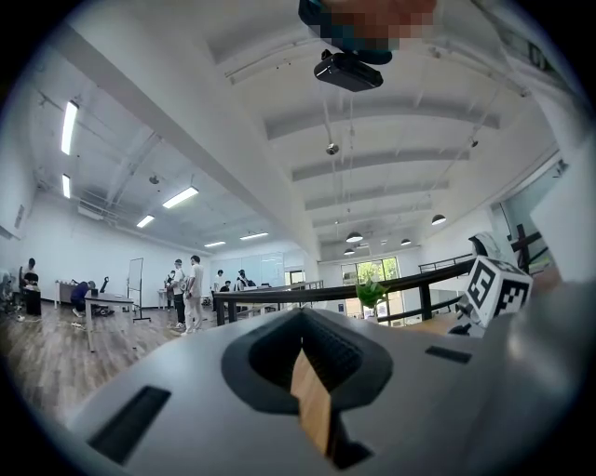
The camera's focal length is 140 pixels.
Point (305, 234) is it farther from camera than point (346, 257)? Write 1 for yes and 0 for no. -> 0
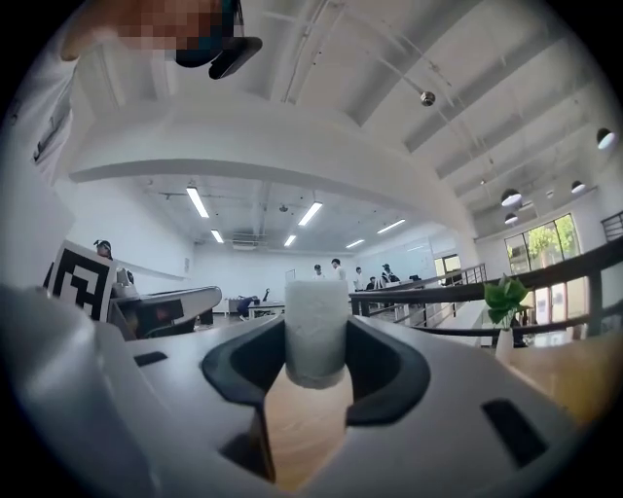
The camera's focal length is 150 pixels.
Point (369, 131) is it farther from camera than point (255, 196)? Write 1 for yes and 0 for no. -> 0
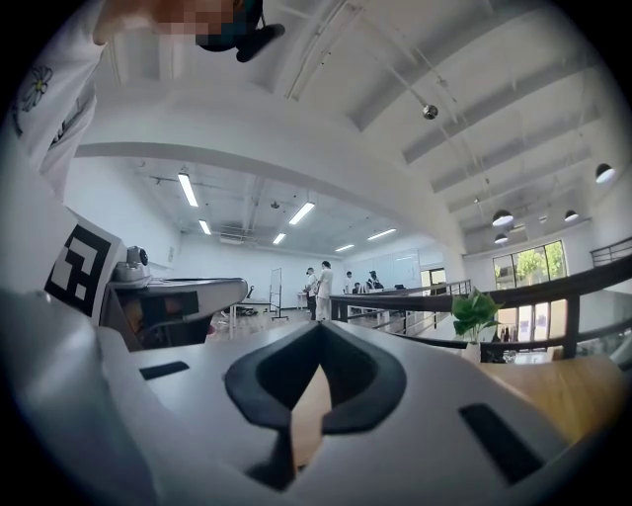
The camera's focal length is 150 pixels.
Point (404, 320) is it farther from camera than point (268, 264)? Write 1 for yes and 0 for no. -> 0
